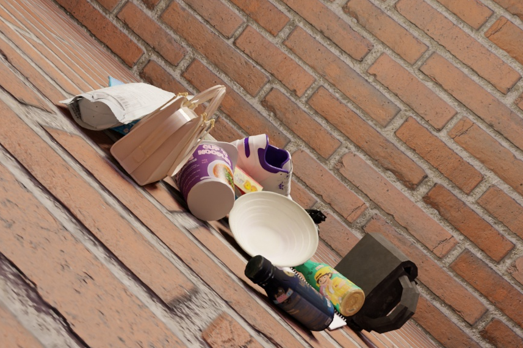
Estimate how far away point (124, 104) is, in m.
0.971
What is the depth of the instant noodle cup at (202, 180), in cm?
101.0
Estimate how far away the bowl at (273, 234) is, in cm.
106.5
